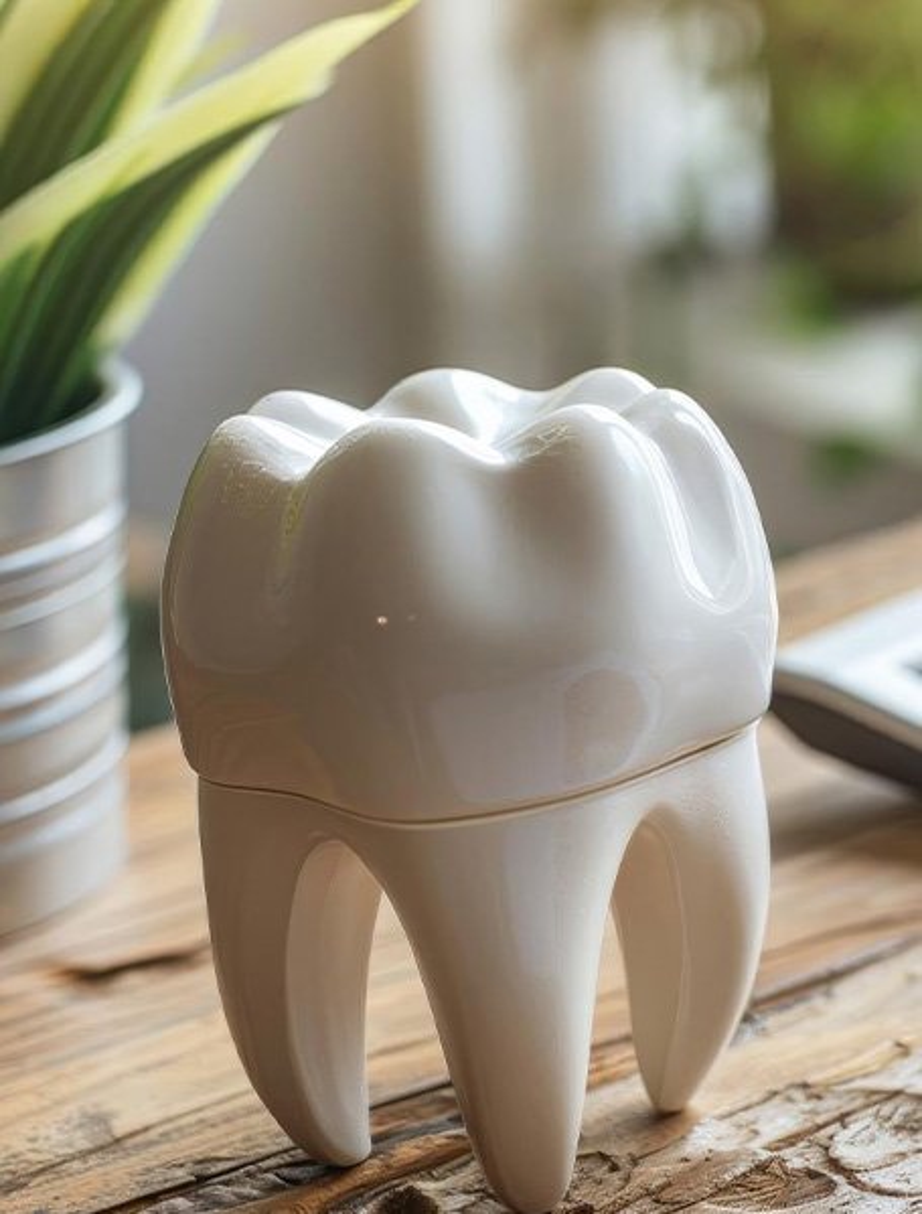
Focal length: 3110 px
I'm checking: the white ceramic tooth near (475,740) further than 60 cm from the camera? no
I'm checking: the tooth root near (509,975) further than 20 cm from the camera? yes
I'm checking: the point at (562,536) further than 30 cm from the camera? yes
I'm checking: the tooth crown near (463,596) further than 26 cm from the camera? yes
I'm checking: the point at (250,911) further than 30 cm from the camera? yes
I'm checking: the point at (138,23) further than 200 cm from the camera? no
